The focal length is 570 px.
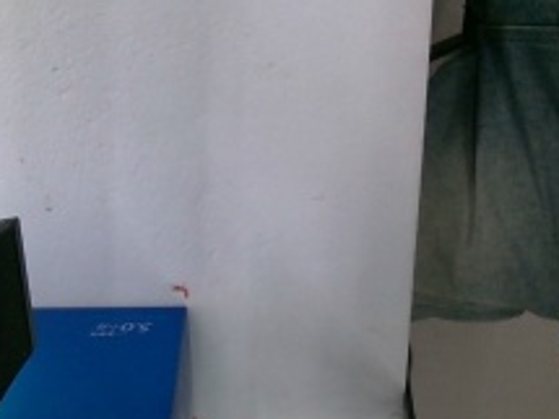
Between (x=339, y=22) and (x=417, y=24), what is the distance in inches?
1.71

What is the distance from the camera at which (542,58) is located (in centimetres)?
40.5

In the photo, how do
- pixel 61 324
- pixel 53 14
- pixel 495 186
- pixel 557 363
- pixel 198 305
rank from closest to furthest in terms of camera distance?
pixel 53 14 < pixel 61 324 < pixel 198 305 < pixel 495 186 < pixel 557 363

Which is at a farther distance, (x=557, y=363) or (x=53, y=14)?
(x=557, y=363)

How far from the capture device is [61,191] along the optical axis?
12.76 inches

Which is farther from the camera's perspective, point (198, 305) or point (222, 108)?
point (198, 305)

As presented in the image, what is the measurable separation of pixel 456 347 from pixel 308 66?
36.14 inches

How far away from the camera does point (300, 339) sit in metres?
0.363

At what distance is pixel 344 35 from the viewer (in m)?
0.318

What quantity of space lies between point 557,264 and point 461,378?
2.546 feet

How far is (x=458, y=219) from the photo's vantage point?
42.1 cm

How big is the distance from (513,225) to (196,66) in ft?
0.837

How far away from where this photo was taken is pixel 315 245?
1.141 feet

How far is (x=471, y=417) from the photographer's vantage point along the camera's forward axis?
1.152m

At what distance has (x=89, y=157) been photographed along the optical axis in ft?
1.053

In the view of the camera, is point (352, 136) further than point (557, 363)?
No

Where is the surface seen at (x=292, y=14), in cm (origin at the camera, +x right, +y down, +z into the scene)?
(0.7, -10.6, 31.2)

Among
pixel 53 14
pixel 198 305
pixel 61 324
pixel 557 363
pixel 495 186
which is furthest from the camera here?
pixel 557 363

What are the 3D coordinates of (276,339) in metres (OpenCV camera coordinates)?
(-0.002, 0.084, 0.362)

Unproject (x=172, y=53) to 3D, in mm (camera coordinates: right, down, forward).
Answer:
(-59, -86, 311)

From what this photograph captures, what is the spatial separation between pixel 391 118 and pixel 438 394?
934 mm

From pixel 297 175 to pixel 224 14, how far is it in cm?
9.9

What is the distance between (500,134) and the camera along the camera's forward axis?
0.422m
